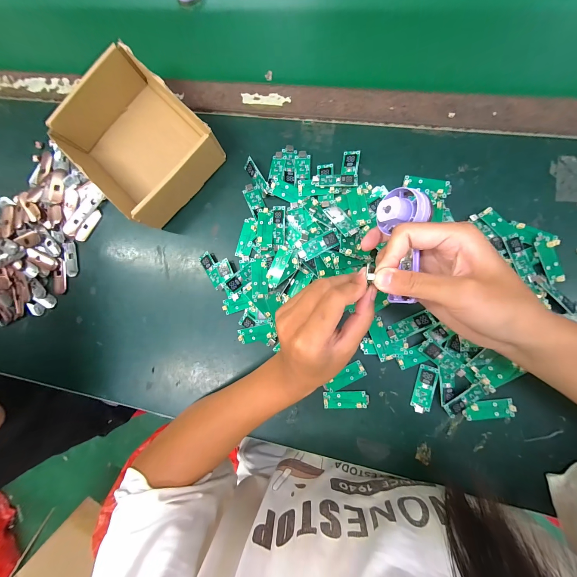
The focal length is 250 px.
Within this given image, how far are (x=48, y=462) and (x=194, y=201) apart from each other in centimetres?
151.2

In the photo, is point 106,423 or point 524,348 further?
point 106,423

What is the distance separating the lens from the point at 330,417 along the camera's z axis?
29.5 cm

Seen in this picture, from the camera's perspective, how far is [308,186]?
0.974ft

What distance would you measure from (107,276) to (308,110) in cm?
34.3

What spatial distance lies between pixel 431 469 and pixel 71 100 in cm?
59.3

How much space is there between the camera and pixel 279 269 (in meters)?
0.294

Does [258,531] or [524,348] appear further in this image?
[258,531]

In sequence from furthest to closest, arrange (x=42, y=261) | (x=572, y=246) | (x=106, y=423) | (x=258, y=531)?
(x=106, y=423) > (x=42, y=261) > (x=572, y=246) > (x=258, y=531)

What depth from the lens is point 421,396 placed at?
27.8 centimetres

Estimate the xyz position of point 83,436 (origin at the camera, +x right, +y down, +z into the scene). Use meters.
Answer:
(-0.414, 0.299, 0.502)

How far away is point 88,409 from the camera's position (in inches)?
18.79

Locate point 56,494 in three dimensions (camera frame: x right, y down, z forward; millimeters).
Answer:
(-1002, 892, 1076)

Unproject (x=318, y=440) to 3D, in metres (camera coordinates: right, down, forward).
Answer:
(0.036, 0.182, 0.298)

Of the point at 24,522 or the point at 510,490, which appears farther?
the point at 24,522

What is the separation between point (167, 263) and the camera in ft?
1.078

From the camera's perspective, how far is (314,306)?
186 mm

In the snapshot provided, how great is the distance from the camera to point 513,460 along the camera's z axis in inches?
10.52

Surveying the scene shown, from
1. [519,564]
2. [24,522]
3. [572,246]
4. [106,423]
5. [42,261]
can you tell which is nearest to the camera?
[519,564]

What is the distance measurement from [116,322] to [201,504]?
0.786 feet

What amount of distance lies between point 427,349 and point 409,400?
0.063 m

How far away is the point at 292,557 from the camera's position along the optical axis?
0.203 meters

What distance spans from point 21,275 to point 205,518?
1.287 ft
